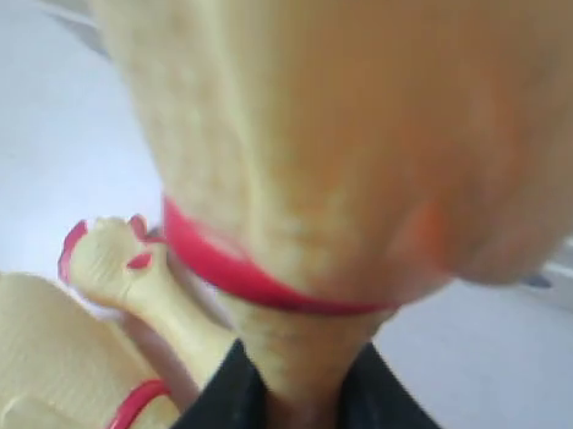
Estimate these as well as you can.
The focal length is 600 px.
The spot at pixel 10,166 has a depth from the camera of 457mm.
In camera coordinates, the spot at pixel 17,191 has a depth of 446mm.
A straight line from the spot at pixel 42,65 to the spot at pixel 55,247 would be 156mm long.
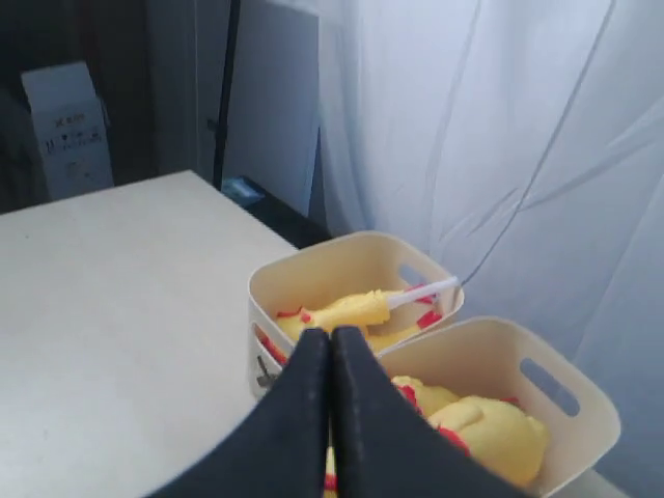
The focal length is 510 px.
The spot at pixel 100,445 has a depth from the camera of 542mm.
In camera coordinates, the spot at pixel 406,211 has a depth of 934mm.
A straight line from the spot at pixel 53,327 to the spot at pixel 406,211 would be 585mm long.
